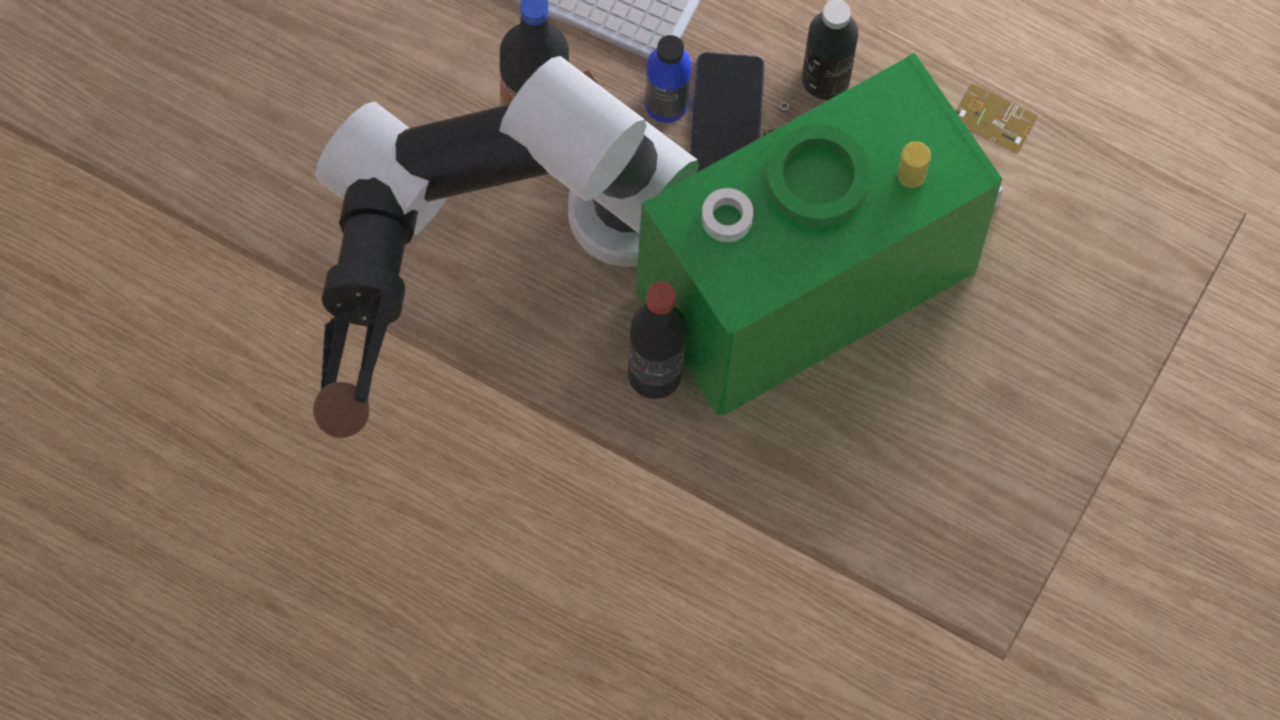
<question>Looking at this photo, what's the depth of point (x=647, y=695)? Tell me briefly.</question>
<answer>Approximately 494 cm.</answer>
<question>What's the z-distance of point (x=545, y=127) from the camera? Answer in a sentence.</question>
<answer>Point (x=545, y=127) sits about 395 cm away.</answer>
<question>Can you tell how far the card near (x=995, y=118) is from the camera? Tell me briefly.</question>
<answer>445 cm.</answer>
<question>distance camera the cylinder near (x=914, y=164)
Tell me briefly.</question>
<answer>409 cm from the camera.</answer>
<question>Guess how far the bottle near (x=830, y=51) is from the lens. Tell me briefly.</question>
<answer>Roughly 434 cm.</answer>
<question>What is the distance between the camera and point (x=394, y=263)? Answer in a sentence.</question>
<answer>That's 401 cm.</answer>
